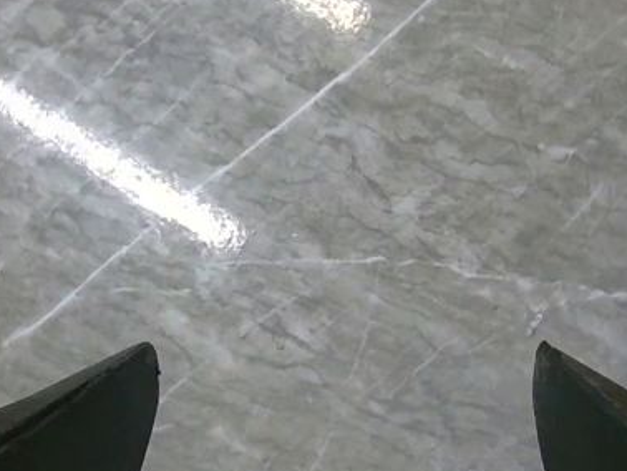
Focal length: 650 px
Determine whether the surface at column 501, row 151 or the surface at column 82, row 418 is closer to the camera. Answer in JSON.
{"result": "surface at column 82, row 418"}
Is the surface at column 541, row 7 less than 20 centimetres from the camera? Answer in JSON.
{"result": false}
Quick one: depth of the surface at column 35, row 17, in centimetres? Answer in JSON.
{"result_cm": 34.9}
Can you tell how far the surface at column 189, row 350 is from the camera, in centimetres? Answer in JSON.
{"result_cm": 36.0}
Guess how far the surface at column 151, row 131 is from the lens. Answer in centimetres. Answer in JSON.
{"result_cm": 34.6}
